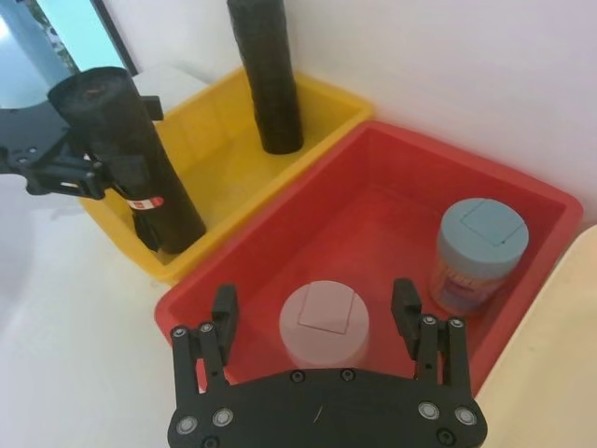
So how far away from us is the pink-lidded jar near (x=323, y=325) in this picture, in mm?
about 197mm
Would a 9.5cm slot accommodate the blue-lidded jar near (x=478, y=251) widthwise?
yes
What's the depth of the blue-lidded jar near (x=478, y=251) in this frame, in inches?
about 8.3in
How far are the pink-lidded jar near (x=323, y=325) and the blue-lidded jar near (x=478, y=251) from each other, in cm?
about 10.0cm
